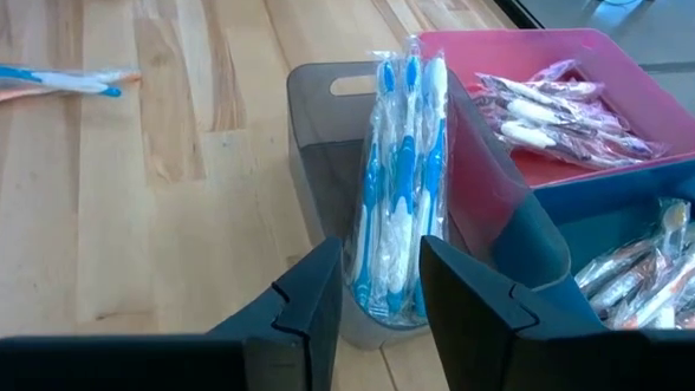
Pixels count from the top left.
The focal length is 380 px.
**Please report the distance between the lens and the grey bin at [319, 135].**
33.7 centimetres

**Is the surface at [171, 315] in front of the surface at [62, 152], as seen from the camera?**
yes

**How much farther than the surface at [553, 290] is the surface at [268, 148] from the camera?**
8.7 centimetres

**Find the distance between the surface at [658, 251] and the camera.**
31.8 centimetres

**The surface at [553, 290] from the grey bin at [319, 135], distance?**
21.5 centimetres

